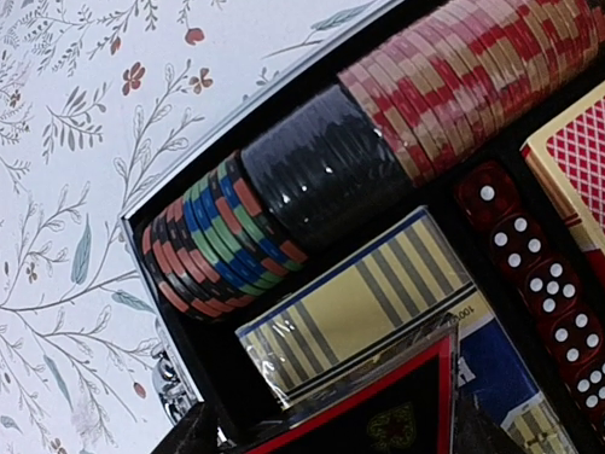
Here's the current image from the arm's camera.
Depth-wise, of the spot at <233, 53> and the spot at <301, 214>, the nearer is the spot at <301, 214>.
Depth-wise, of the spot at <301, 306> and the spot at <442, 80>, the nearer is the spot at <442, 80>.
Depth-wise, of the spot at <507, 53> and the spot at <350, 320>, the nearer is the spot at <507, 53>.
